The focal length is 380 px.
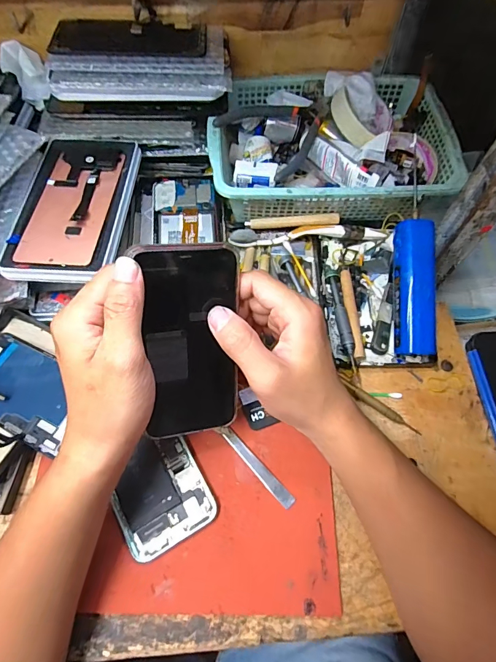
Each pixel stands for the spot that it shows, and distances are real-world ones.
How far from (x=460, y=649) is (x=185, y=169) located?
1.685 ft

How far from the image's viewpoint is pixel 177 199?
429 millimetres

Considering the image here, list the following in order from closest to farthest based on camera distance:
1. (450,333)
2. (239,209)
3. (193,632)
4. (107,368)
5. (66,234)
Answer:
(107,368) → (193,632) → (66,234) → (450,333) → (239,209)

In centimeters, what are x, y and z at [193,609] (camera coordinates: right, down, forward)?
(-4.2, 21.3, 28.8)

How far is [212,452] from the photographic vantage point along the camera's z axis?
335 mm

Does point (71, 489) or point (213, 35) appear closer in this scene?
point (71, 489)

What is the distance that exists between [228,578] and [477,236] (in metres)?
0.360

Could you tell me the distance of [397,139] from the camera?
43.3 cm

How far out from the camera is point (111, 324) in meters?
0.223

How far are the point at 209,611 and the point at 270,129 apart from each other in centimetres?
47.8

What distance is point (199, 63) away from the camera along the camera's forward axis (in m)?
0.365

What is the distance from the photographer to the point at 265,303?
26.9cm

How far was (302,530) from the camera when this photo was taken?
0.310 metres

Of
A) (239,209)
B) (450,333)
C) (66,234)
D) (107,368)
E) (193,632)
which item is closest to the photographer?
(107,368)

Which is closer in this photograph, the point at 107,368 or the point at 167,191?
the point at 107,368

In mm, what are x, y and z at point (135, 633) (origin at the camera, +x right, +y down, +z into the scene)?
(-84, 226, 282)

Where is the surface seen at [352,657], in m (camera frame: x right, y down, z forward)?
(0.113, 0.351, 0.406)

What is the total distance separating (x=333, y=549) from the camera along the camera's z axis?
30.5 cm

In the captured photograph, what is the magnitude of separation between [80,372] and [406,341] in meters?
0.285

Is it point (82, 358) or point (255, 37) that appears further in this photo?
point (255, 37)

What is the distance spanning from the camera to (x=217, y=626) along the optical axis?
285 mm

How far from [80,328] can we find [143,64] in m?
0.288

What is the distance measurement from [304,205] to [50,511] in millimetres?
357
